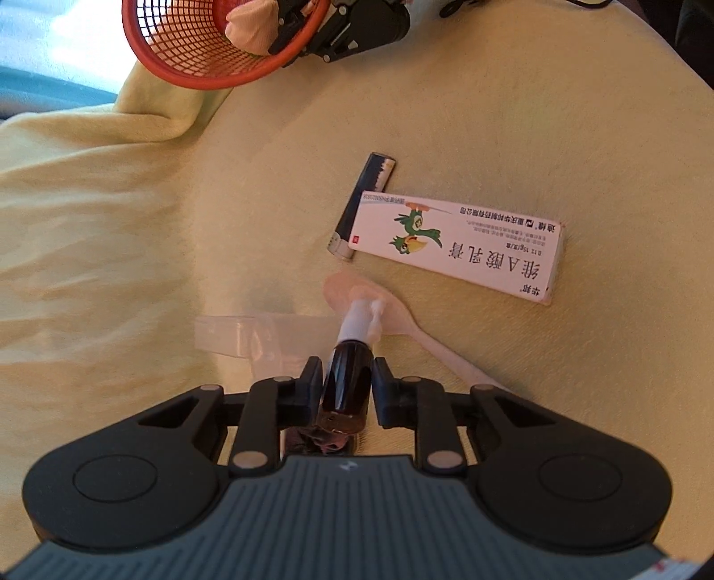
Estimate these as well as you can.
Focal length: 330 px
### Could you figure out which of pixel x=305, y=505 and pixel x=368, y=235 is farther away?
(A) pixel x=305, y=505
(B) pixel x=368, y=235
B

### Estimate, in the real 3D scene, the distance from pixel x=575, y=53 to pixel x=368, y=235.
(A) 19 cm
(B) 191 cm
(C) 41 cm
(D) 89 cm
A

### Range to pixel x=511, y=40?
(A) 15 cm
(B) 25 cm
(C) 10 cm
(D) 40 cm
A

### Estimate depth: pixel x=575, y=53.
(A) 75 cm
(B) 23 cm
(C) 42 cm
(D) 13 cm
D

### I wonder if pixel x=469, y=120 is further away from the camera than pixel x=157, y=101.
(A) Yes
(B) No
B

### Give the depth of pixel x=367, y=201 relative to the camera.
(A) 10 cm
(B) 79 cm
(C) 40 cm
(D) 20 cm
D

